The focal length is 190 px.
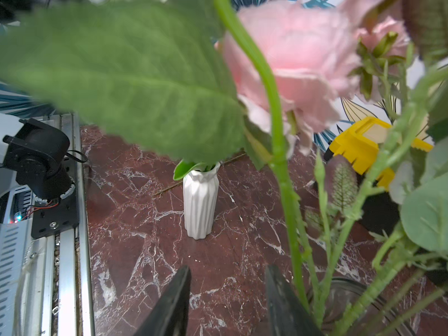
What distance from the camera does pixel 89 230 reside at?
38.4 cm

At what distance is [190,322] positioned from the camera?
306 mm

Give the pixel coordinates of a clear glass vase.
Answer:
(340, 293)

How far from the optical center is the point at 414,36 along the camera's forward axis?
0.07 metres

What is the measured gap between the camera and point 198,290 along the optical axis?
13.26 inches

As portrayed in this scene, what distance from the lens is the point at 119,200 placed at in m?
0.44

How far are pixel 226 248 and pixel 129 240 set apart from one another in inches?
7.65

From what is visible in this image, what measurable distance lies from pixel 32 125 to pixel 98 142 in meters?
0.22

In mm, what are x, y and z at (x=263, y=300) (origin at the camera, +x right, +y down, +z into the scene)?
(70, 221, 339)

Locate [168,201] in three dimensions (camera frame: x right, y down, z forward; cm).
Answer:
(-13.3, 7.4, 45.1)

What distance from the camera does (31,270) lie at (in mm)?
327

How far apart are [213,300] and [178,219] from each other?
163 millimetres

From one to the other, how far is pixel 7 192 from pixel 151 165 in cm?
29.3

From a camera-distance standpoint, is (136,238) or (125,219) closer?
(136,238)

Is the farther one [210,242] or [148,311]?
[210,242]

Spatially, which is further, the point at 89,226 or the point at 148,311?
the point at 89,226

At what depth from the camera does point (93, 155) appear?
51.8cm

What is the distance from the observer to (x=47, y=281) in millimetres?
320
